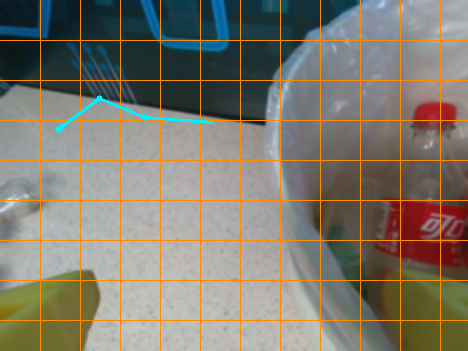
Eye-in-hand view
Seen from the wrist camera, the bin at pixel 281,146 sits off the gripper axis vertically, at 0.027 metres up.
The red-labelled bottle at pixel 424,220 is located 0.191 metres from the end effector's fingertips.
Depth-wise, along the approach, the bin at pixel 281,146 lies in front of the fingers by 0.058 metres.
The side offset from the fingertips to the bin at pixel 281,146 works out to 0.020 metres right.
